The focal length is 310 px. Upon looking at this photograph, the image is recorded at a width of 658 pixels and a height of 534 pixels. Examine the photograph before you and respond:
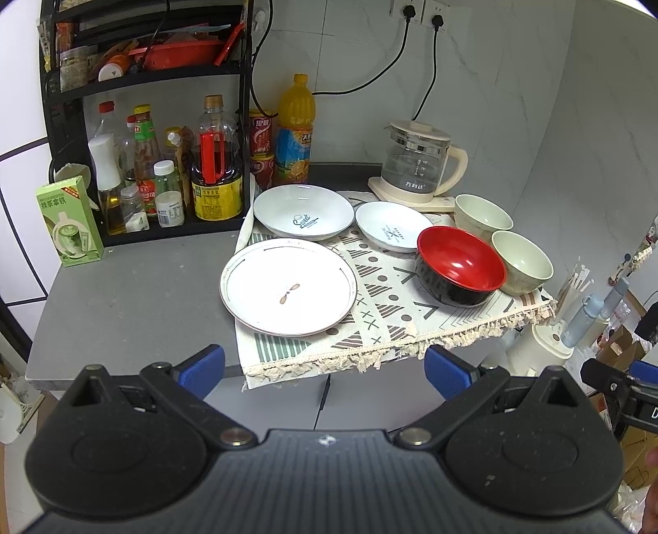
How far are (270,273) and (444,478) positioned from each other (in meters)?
0.439

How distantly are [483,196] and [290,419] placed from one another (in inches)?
39.19

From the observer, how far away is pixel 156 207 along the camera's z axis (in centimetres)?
51.9

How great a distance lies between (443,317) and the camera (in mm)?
457

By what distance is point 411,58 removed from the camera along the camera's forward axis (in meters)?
0.605

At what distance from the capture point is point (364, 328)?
0.418 metres

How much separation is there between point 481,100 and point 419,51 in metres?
0.280

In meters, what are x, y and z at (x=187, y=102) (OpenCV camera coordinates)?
(-0.294, -0.363, 0.528)

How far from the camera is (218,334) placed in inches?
15.21

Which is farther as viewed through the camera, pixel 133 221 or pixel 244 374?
pixel 133 221

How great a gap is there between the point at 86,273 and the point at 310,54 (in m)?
0.635

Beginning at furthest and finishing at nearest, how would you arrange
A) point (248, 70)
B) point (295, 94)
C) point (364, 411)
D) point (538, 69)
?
point (538, 69), point (364, 411), point (295, 94), point (248, 70)

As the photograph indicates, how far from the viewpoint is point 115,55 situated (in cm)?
32.6

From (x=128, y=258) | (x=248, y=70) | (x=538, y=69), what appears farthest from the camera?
(x=538, y=69)

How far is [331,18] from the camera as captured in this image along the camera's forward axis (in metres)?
0.494

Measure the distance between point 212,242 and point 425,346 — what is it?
403 mm

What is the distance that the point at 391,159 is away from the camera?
655mm

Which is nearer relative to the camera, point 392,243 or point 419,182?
point 392,243

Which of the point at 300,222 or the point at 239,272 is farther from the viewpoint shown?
the point at 300,222

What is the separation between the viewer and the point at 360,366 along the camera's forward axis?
0.404 meters

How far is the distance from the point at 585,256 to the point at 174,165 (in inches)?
50.87

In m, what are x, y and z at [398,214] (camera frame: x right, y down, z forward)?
(0.156, -0.128, 0.642)

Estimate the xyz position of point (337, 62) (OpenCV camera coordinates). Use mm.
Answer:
(27, -480, 576)
